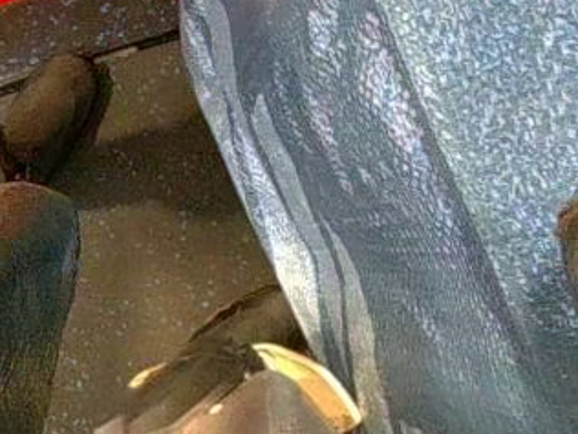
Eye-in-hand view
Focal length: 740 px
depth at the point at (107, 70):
71 cm
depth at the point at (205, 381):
34 cm
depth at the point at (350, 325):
30 cm
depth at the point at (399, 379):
26 cm
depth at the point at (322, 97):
23 cm
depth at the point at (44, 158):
67 cm
